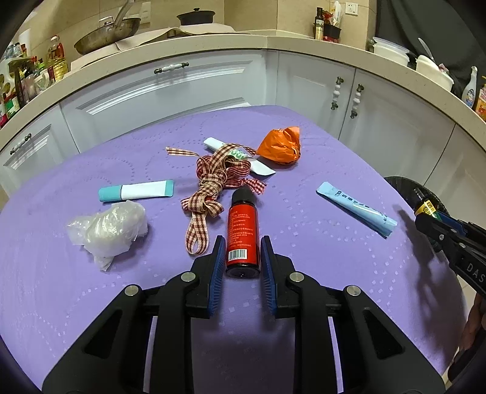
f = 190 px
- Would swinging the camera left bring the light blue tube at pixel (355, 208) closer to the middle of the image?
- No
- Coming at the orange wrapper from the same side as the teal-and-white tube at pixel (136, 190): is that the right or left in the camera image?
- Left
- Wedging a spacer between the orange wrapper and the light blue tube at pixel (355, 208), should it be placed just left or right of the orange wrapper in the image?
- Right
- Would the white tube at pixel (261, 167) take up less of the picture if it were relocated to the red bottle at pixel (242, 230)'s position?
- No
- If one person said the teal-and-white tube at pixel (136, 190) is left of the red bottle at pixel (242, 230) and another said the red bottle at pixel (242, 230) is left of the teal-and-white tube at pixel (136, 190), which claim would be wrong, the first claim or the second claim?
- The second claim
